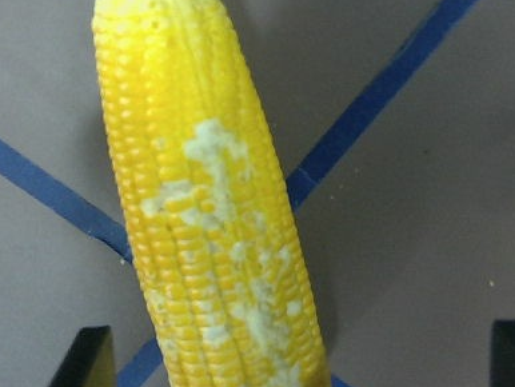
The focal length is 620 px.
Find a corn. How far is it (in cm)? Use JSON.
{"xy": [207, 220], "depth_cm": 15.6}
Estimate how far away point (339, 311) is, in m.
0.210
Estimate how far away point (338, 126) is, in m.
0.190
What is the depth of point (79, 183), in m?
0.191
